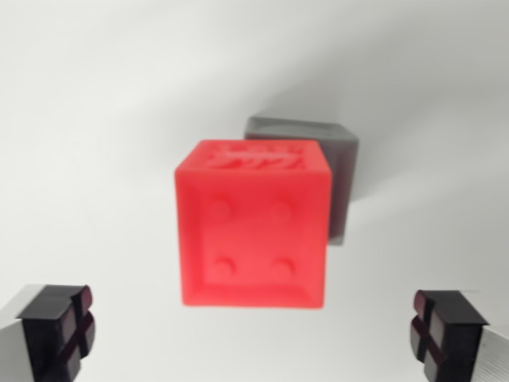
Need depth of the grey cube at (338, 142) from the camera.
roughly 184 mm
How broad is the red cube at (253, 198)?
roughly 52 mm
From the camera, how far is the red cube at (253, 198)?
roughly 138 mm
